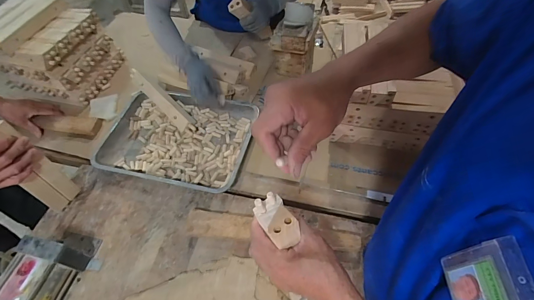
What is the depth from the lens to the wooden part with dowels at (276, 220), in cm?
38.1
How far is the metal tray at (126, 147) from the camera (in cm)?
79.6
